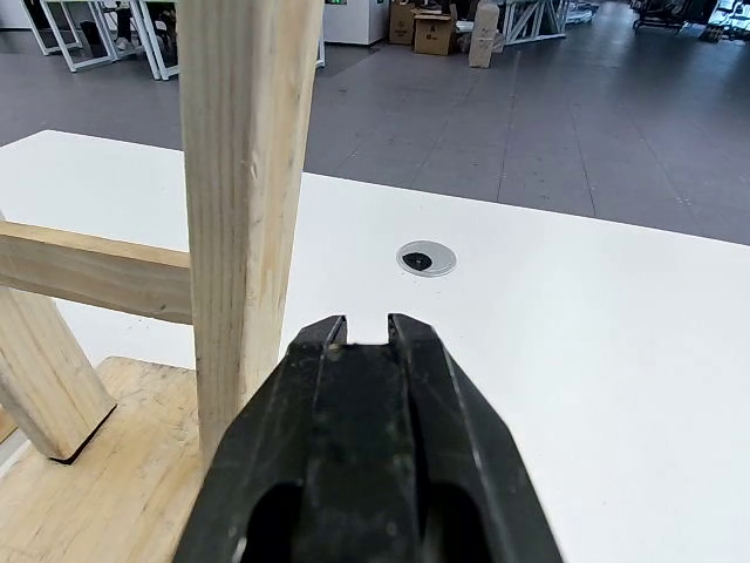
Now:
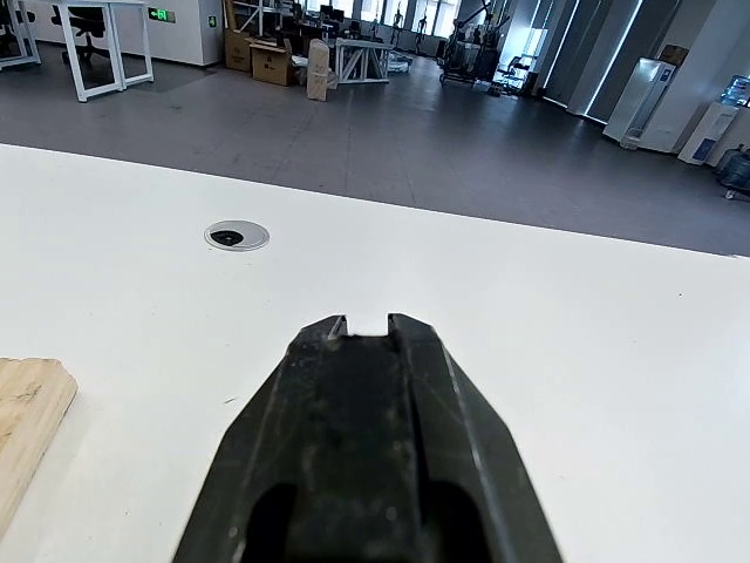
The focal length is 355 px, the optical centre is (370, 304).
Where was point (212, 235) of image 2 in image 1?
[404, 257]
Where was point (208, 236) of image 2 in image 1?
[400, 259]
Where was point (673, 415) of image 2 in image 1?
out of view
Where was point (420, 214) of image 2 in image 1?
[633, 233]
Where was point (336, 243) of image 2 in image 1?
[529, 271]
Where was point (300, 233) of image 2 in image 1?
[488, 258]
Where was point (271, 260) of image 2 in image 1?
[460, 290]
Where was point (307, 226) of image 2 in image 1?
[495, 249]
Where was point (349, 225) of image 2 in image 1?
[543, 248]
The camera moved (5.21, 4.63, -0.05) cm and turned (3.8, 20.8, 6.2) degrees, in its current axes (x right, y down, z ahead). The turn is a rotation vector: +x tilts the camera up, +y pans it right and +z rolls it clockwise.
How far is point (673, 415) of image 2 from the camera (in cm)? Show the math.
Same point in image 1: out of view, so can't triangulate
Depth ~ 25.1 cm
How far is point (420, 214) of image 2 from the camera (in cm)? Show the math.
Same point in image 1: (633, 233)
Lens distortion: small
Corrected for the turn = (633, 233) rotated by (-3.8, -20.8, -6.2) degrees = (462, 250)
Disparity in x = 462 - 420 = 42 px
Pixels from centre = 462 - 370 = 92 px
Depth = (focal length * move right - pixels from centre * move ahead) / disparity = (355 * 5.21 - 92 * (-0.05)) / 42 = (1849.55 - (-4.6)) / 42 = 1854.15 / 42 = 44.1 cm
